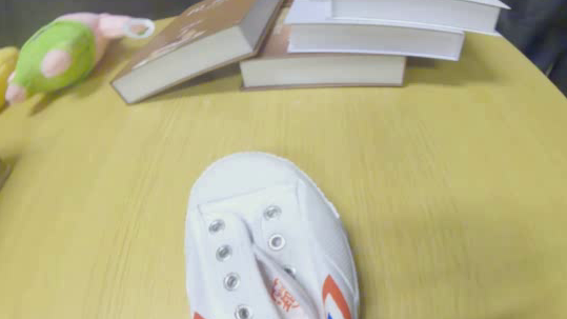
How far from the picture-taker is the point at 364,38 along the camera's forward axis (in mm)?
307

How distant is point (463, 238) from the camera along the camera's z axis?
0.200 metres

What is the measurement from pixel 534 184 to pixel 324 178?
0.564 feet

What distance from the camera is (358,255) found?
203 millimetres

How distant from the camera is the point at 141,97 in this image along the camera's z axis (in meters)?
0.370

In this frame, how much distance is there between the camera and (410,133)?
0.927 ft

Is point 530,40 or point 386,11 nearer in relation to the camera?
point 386,11

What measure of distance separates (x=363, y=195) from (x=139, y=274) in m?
0.173

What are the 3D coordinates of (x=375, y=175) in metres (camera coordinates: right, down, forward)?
(0.068, 0.013, 0.252)

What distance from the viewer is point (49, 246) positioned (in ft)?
0.808

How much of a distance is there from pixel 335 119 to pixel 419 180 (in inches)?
4.10

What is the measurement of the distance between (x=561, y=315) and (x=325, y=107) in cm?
27.8

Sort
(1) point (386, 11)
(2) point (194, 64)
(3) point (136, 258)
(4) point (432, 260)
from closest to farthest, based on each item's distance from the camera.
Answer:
(4) point (432, 260) → (3) point (136, 258) → (1) point (386, 11) → (2) point (194, 64)

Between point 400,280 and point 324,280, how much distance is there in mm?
64

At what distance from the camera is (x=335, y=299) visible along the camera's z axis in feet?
0.468

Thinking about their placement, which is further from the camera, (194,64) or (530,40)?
(530,40)

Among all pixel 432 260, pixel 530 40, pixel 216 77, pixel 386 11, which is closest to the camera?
pixel 432 260

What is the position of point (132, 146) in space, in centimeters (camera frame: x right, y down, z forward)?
(-15.2, -1.9, 32.5)

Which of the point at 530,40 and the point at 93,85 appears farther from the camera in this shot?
the point at 530,40

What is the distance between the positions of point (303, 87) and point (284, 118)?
0.058 metres

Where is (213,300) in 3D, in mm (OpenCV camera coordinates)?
(-36, 76, 151)

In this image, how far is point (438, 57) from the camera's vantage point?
304 millimetres

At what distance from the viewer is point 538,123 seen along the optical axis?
0.910 ft
